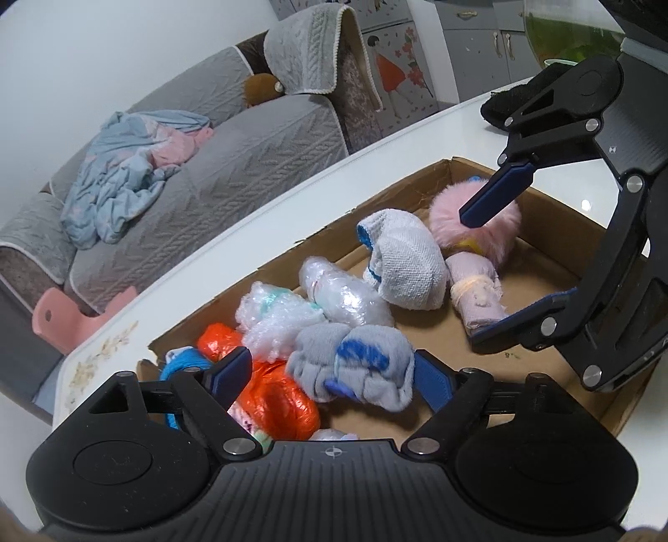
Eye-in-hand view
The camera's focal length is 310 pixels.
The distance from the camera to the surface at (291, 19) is 34 in.
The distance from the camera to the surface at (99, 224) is 34 in.
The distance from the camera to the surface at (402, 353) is 6 in.
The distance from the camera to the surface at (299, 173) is 42 in.
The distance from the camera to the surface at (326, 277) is 8 in.
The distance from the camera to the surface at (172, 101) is 45 in.
